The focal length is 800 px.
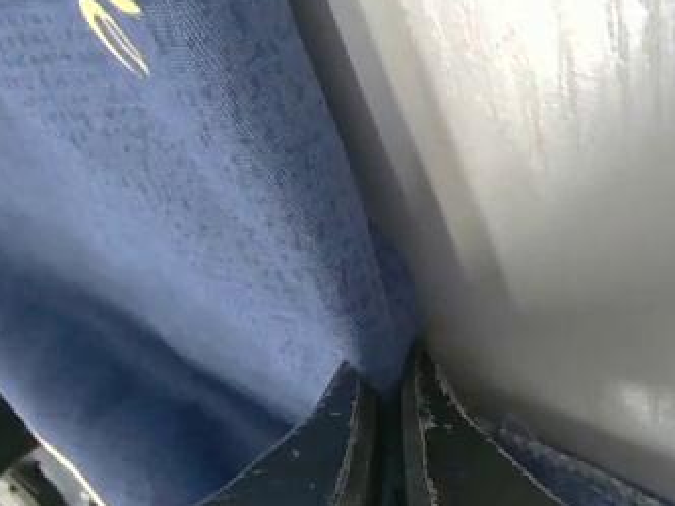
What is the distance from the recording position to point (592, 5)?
0.07 meters

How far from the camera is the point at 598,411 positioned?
10.9 centimetres

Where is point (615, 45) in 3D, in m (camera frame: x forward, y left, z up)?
(0.073, -0.026, 0.020)

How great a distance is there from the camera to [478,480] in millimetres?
85

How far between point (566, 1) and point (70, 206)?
0.18 m

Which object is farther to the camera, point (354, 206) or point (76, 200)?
point (76, 200)

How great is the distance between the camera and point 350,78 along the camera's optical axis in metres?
0.11

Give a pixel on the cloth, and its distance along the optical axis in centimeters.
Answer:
(110, 169), 17.6 centimeters

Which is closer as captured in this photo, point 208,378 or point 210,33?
point 210,33

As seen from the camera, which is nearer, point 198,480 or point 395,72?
point 395,72

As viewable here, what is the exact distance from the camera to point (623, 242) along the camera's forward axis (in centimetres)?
8.7

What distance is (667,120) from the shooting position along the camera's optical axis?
0.07 metres

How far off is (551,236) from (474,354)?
0.04m

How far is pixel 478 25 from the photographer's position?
0.277 feet

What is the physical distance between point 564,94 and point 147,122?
9.1 centimetres

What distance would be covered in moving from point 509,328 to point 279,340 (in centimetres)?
6.1

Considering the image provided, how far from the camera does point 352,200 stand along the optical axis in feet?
0.39

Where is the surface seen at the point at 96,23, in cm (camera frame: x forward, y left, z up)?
(13.8, 4.0, 3.9)
